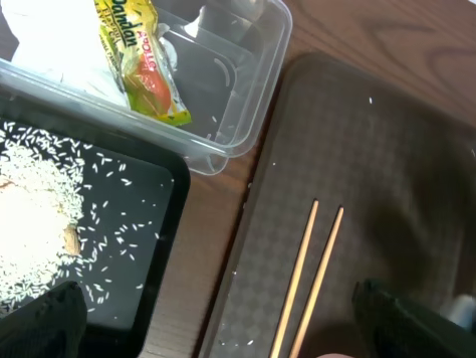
is the black tray seen at (x=165, y=250) right of my fingertips?
=> Nope
Is the gap between the gripper fingertips and the wrapper seen at (x=140, y=65) larger than 57 centimetres, measured in a straight line?
=> Nope
In this photo, which way must the black tray seen at (x=165, y=250) travel vertically to reach the wrapper seen at (x=140, y=65): up or down?
=> Up
